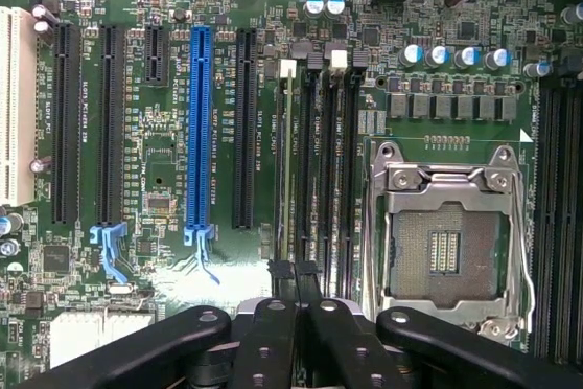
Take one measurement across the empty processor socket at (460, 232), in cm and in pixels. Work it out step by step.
Real span ≈ 7.0 cm
Endpoints: (378, 231), (523, 234)
Span in the image = √((523 - 378)² + (234 - 231)²) = 145 px
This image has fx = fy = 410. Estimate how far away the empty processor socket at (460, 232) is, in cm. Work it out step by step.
Distance from the camera = focal length × real span / span in the image = 410 × 7.0 / 145 = 19.8 cm
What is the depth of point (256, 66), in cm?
19.1
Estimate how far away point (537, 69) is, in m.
0.187
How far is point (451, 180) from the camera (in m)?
0.190
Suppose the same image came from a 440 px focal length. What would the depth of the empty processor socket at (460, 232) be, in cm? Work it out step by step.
Distance from the camera = focal length × real span / span in the image = 440 × 7.0 / 145 = 21.2 cm
